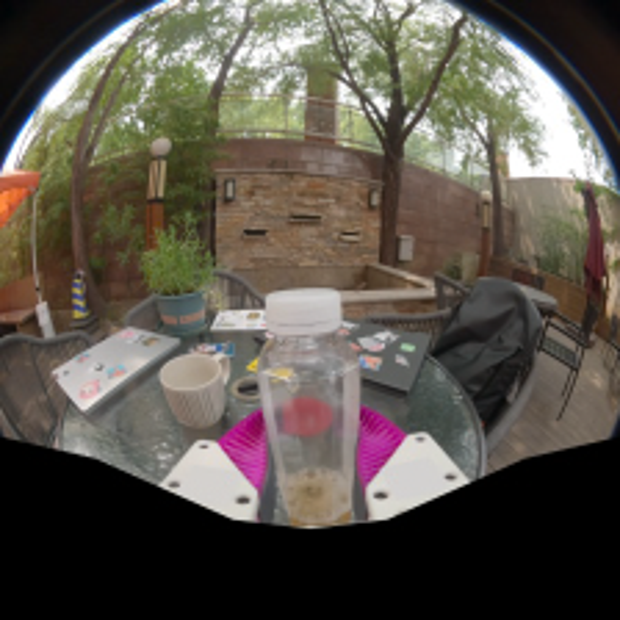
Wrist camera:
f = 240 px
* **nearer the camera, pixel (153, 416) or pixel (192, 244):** pixel (153, 416)
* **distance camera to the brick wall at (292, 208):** 326.9 cm
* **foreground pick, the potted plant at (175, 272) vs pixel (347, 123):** the potted plant at (175, 272)
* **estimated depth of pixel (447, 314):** 79.9 cm
